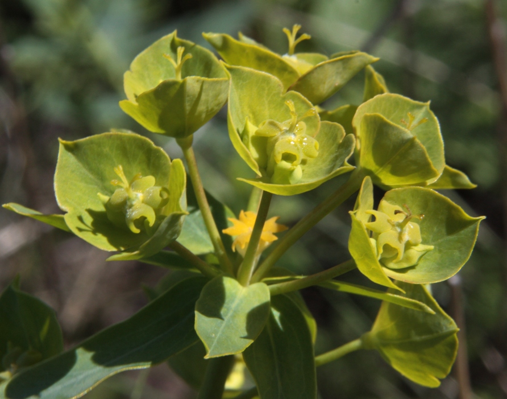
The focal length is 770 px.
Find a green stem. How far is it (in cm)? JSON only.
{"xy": [204, 204], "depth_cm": 9.9}
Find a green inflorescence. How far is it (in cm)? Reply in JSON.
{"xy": [287, 147], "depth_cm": 9.3}
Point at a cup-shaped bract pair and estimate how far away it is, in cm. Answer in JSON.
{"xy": [291, 64], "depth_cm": 10.5}
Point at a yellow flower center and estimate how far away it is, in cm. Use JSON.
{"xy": [397, 236], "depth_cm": 9.1}
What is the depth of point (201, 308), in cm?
9.2
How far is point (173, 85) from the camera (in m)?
0.091
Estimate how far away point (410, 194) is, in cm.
9.4
